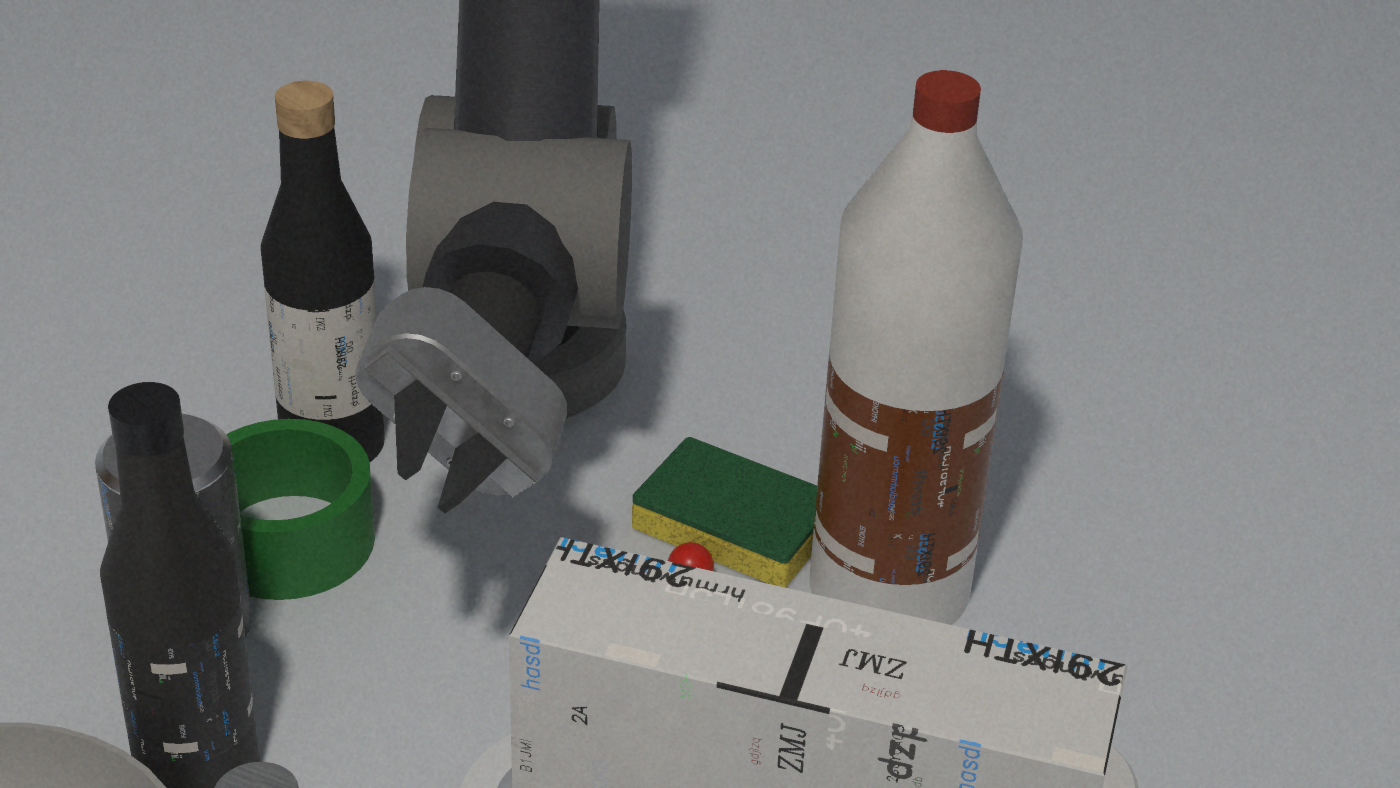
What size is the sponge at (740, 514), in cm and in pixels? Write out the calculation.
Real span ≈ 10.0 cm
Endpoints: (648, 479), (812, 541)
Span in the image = √((812 - 648)² + (541 - 479)²) = 175 px
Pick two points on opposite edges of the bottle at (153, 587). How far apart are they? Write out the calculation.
Real span ≈ 5.9 cm
Endpoints: (103, 594), (237, 577)
Span in the image = √((237 - 103)² + (594 - 577)²) = 135 px
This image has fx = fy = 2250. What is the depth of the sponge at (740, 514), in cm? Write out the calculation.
Depth = focal length × real span / span in the image = 2250 × 10.0 / 175 = 128.6 cm
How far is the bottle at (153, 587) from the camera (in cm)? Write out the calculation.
Depth = focal length × real span / span in the image = 2250 × 5.9 / 135 = 98.3 cm
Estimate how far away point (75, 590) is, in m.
1.201
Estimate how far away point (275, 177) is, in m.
1.529
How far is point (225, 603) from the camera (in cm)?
101.4
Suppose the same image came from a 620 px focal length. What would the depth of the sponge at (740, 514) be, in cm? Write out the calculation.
Depth = focal length × real span / span in the image = 620 × 10.0 / 175 = 35.4 cm
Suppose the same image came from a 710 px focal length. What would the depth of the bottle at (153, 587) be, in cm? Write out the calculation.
Depth = focal length × real span / span in the image = 710 × 5.9 / 135 = 31.0 cm
